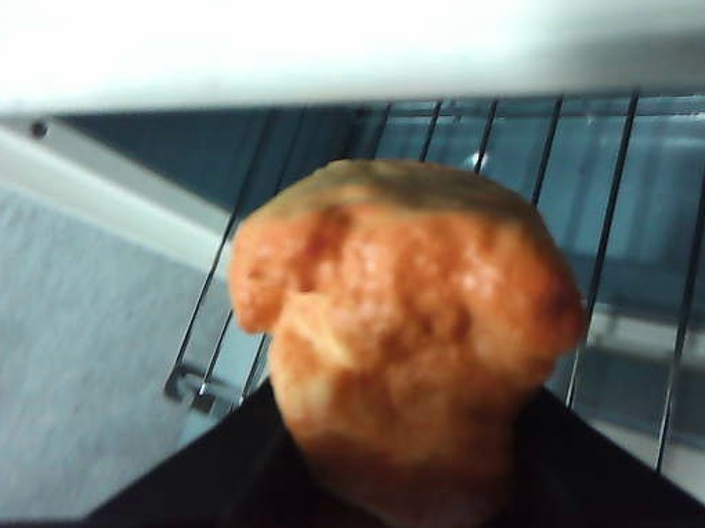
A grasp on the golden-brown bread located at (411,288) requires a jaw opening of about 40 mm.
The golden-brown bread located at (411,288) lies at roughly 74 mm from the camera.
